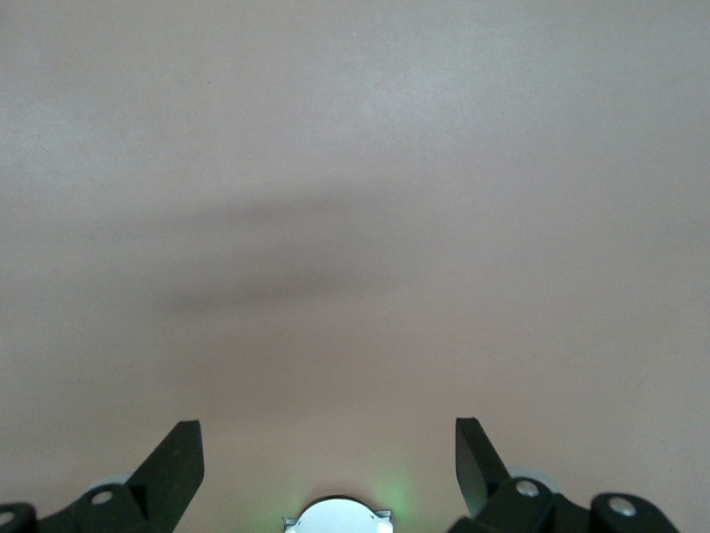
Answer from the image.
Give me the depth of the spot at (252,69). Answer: It's about 53.3 cm away.
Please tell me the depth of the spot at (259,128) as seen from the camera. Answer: The camera is 55.5 cm from the spot at (259,128).
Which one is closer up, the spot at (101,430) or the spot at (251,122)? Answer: The spot at (251,122) is the nearer one.
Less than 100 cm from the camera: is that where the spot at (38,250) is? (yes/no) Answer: Yes
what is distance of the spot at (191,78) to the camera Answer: Looks like 53.6 cm.
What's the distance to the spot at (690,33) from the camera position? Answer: Its depth is about 52.2 cm.
